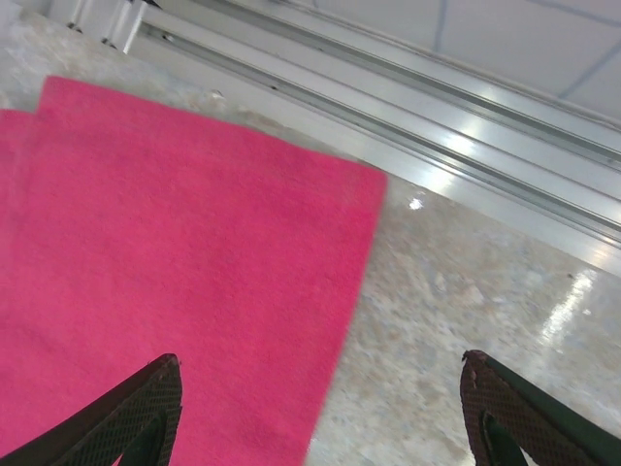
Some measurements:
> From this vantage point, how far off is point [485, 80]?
195 millimetres
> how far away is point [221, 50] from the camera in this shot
204 millimetres
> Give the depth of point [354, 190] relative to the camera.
179 millimetres
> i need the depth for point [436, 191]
175 millimetres
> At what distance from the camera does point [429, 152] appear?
178 millimetres
